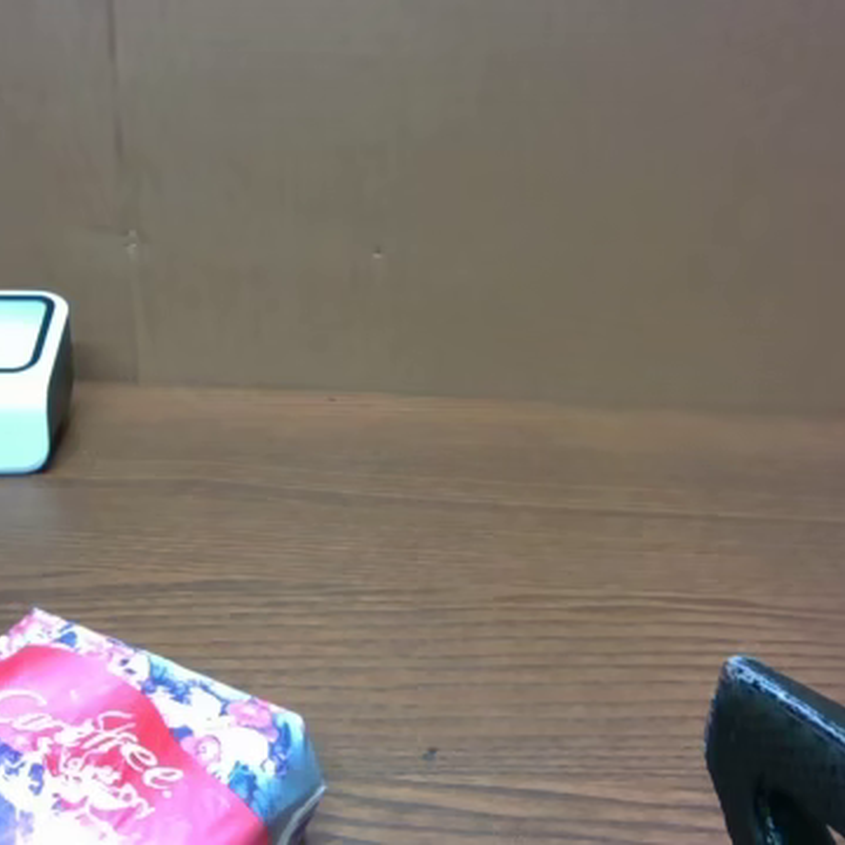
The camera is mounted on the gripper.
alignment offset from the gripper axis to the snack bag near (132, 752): left: 2.5 inches and down: 4.6 inches
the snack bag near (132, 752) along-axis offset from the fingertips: 3.7 inches
